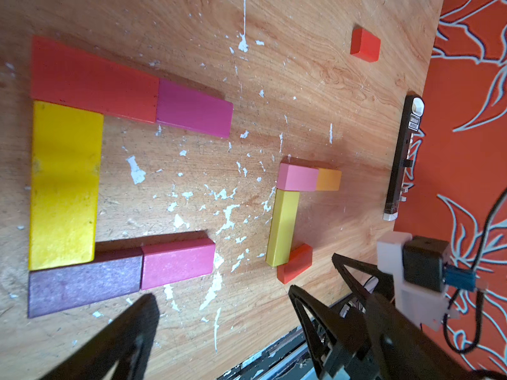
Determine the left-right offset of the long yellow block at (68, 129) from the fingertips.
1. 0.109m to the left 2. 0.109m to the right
1
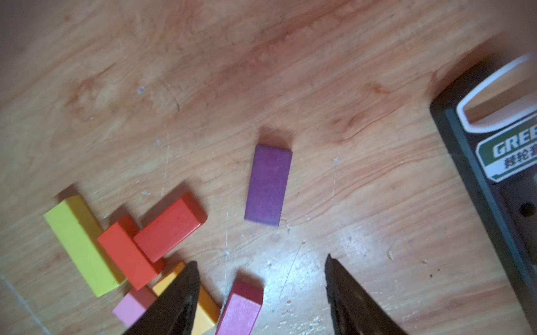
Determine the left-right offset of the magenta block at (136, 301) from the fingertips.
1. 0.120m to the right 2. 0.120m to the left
2
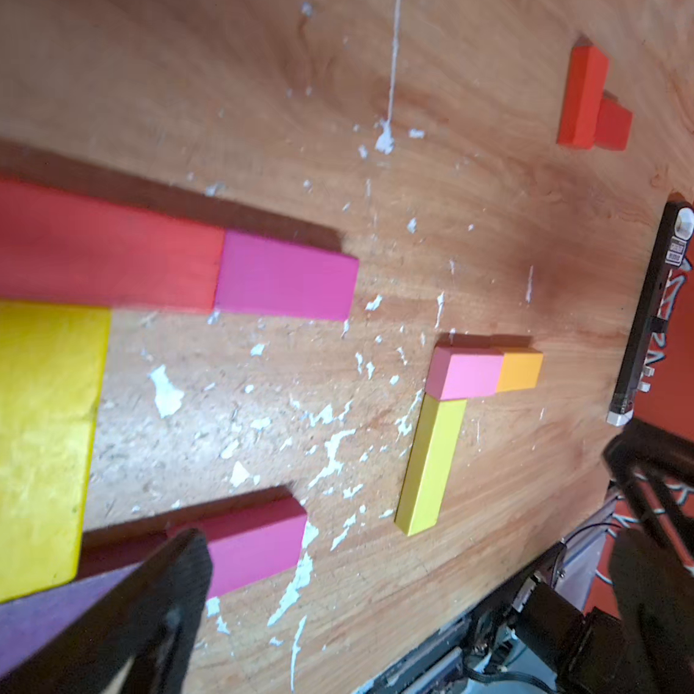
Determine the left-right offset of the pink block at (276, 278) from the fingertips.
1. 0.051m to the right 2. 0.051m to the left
2
